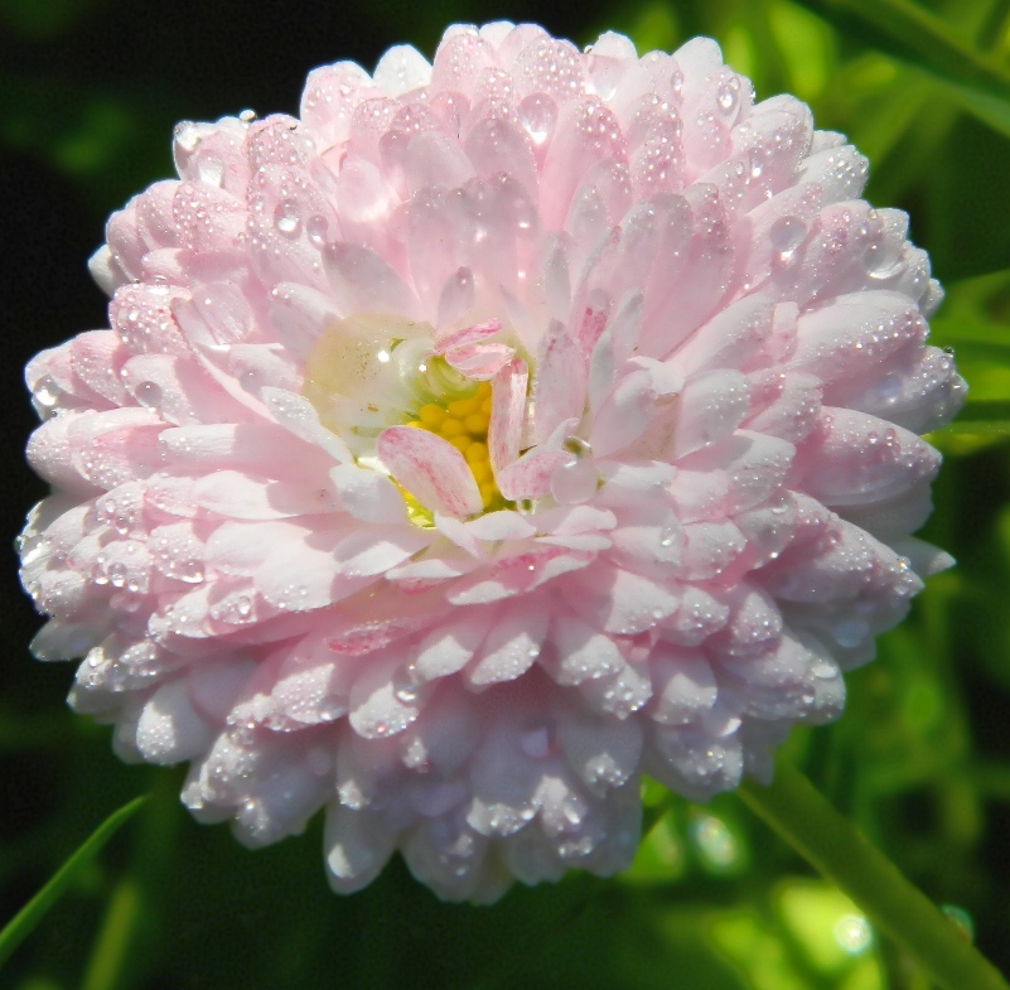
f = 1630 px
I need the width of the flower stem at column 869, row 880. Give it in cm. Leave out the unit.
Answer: 0.3
